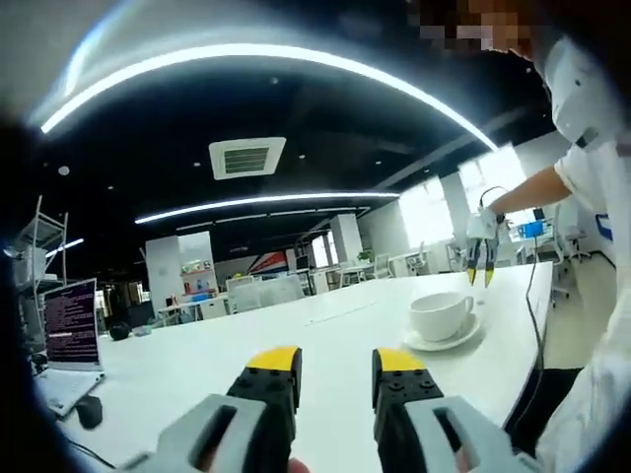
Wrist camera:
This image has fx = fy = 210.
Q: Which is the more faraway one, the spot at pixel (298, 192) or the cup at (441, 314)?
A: The spot at pixel (298, 192), I'd say.
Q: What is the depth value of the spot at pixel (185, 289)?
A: The spot at pixel (185, 289) sits about 3.44 metres away.
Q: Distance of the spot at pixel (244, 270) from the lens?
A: Somewhere near 5.32 metres.
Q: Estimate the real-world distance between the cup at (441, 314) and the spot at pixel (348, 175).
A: They're about 4.29 metres apart.
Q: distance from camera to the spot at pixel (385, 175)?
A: I'd estimate 4.55 metres.
